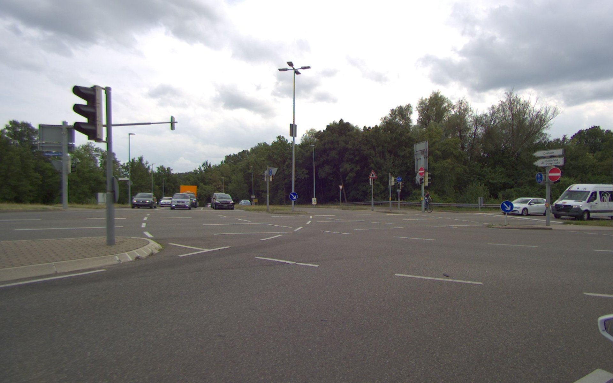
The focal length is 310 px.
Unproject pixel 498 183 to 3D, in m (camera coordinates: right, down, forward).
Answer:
(33.13, -1.74, 54.87)

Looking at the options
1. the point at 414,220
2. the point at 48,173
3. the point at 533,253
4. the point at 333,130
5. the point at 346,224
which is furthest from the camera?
the point at 48,173

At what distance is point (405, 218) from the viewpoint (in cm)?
1883

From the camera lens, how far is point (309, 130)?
2987 inches

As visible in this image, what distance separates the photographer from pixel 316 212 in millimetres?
21502

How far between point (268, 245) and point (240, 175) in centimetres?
7045

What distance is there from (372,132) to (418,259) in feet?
125

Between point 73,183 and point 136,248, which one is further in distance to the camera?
point 73,183

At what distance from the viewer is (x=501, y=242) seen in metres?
10.1

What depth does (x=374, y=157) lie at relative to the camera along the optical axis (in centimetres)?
4372

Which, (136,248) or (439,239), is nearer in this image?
(136,248)

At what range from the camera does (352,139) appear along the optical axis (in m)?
45.5

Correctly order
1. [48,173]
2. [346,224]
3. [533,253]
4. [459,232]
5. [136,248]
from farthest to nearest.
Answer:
[48,173] > [346,224] > [459,232] > [533,253] > [136,248]

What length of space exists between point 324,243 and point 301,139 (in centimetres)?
6804

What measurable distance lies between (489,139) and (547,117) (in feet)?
34.4

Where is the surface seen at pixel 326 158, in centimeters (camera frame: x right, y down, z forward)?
(282, -538, 5037)

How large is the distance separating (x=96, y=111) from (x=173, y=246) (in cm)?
335

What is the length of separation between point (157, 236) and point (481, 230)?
1244 cm

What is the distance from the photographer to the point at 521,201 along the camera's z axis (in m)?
25.5

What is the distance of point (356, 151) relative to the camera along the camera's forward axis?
4439 cm

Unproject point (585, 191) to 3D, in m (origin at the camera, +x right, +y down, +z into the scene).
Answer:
(20.13, -0.19, 22.92)

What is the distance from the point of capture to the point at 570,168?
147 feet

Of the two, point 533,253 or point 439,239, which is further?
point 439,239
